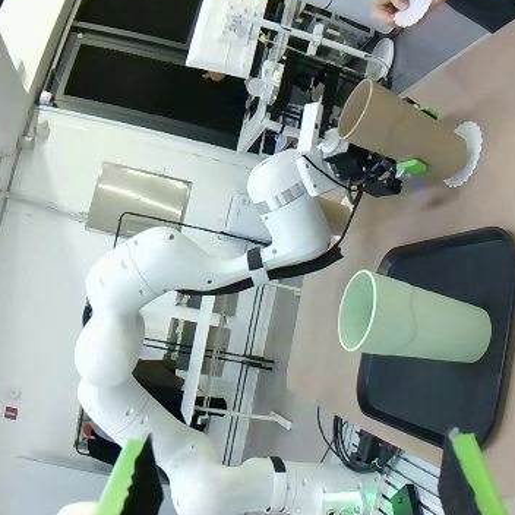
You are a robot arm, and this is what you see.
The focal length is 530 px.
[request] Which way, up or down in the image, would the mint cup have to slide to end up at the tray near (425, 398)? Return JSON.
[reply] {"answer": "down"}
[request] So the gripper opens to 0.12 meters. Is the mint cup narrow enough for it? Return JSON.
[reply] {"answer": true}
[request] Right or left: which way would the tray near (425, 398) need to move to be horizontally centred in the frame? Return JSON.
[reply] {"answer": "left"}
